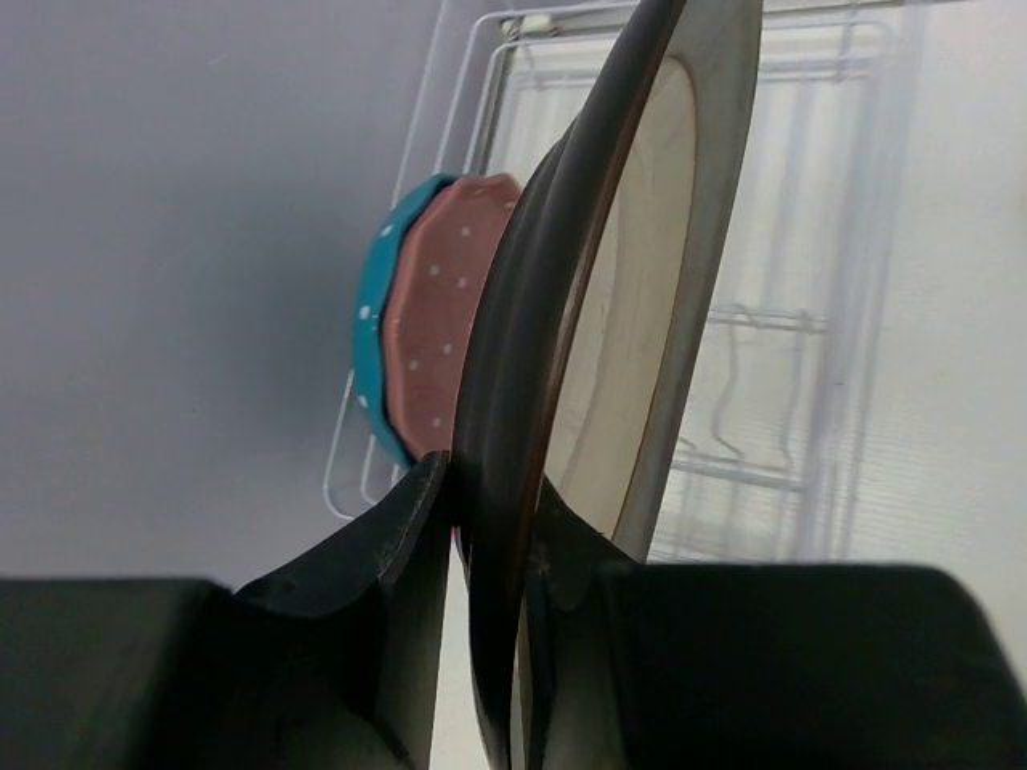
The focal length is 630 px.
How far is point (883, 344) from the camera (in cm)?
41.3
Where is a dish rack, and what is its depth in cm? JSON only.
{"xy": [764, 472], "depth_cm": 42.4}
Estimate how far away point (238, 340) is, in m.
0.372
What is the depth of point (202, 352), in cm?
34.9
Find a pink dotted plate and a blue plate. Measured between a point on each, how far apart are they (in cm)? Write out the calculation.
Pink dotted plate: pixel (446, 252), depth ≈ 35.6 cm
Blue plate: pixel (379, 268), depth ≈ 33.5 cm
Gap across the image ≈ 3.7 cm
Depth gap = 35.6 − 33.5 = 2.1 cm
Straight-line distance = √(gap across the image² + depth gap²) = √(3.7² + 2.1²) = 4.3 cm
